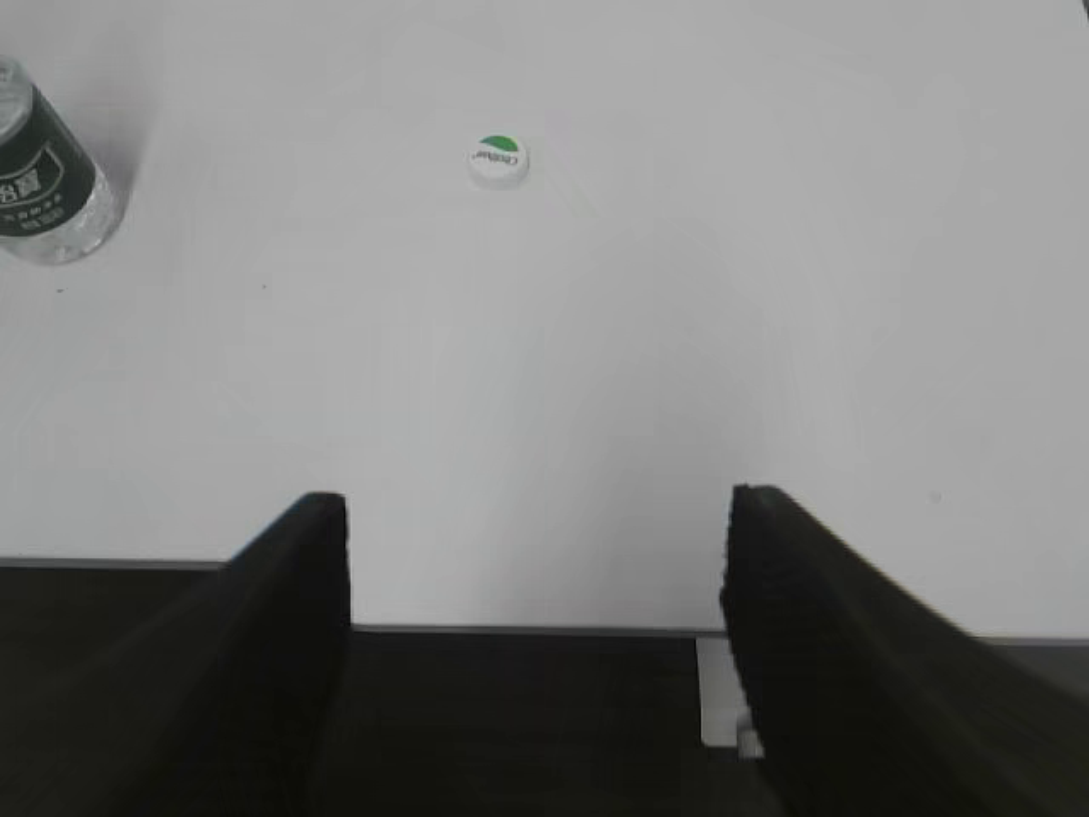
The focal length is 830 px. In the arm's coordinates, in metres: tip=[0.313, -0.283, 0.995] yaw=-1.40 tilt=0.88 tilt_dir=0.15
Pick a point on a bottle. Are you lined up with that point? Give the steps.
Bottle: pixel (58, 203)
Where the gripper would land if it went straight down: (509, 755)
Offset right in the picture ~ -0.208 m
Offset up in the picture ~ 0.211 m
Picture right, in the arm's axes = (cos(yaw), sin(yaw)) = (cos(-1.40), sin(-1.40)) = (0.170, -0.985)
Picture up, in the arm's axes = (-sin(yaw), cos(yaw)) = (0.985, 0.170)
Move = offset right * picture right + offset up * picture up = -0.208 * (0.170, -0.985) + 0.211 * (0.985, 0.170) = (0.172, 0.241) m
Target = tip + move = (0.313, -0.283) + (0.172, 0.241) = (0.485, -0.042) m
Distance to move = sqrt(0.172**2 + 0.241**2) = 0.296 m
Lined up (within 0.02 m)? 0.296 >= 0.02, so no
